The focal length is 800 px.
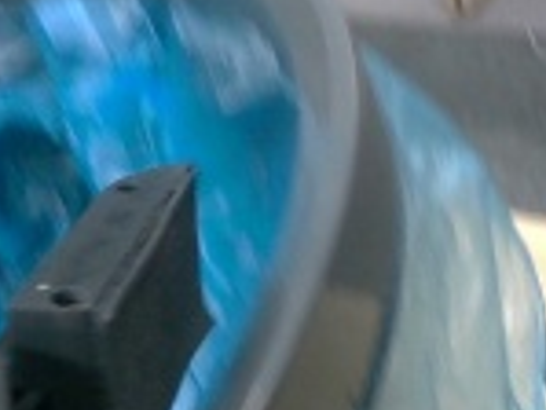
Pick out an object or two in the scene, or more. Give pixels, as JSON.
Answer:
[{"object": "ring", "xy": [349, 221]}]

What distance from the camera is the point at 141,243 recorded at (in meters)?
0.083

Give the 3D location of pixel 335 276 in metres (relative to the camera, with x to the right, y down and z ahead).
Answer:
(0.010, 0.011, 0.120)

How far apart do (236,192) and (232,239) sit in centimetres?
1.2

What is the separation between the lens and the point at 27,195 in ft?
0.862

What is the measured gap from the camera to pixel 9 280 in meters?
0.268

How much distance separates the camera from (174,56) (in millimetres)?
214

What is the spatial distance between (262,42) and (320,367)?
0.293ft

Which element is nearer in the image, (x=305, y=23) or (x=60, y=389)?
(x=60, y=389)

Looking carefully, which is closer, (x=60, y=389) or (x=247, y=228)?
(x=60, y=389)

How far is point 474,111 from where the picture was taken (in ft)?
5.051

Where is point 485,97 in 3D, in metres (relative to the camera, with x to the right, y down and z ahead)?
(0.427, -0.217, 1.558)

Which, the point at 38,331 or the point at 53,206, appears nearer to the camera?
the point at 38,331

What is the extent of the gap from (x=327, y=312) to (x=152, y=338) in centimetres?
4.1

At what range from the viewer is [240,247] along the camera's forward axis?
0.200m

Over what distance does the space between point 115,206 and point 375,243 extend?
0.168 ft

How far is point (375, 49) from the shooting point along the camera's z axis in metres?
1.811

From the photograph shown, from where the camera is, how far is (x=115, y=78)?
9.16 inches
